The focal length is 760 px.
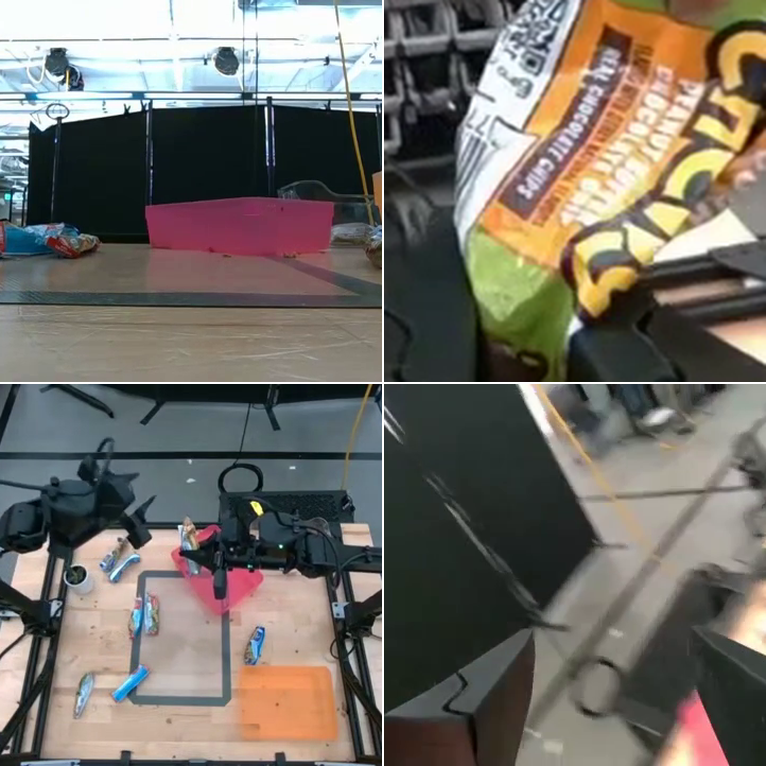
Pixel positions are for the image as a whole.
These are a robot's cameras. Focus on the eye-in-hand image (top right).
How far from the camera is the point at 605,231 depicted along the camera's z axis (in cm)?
8.1

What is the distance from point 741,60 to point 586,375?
0.035 metres

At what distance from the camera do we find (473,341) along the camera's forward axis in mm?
69

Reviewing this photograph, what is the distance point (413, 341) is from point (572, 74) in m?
0.035

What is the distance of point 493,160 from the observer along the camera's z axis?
0.287 feet

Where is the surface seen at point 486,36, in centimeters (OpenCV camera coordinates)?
(-25.9, -44.8, 217.2)

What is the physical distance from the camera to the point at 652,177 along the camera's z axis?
0.268 ft

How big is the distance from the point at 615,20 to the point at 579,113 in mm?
11

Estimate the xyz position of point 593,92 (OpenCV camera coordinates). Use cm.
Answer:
(0.2, -1.1, 8.5)

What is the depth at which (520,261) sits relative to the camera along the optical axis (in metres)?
0.082

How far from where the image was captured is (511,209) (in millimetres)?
84

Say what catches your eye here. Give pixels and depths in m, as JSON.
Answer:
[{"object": "granola bar", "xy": [668, 85], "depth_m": 0.083}]

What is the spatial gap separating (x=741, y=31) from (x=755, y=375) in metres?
0.034

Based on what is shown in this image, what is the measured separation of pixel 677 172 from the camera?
8.2 centimetres

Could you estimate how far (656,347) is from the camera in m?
0.070
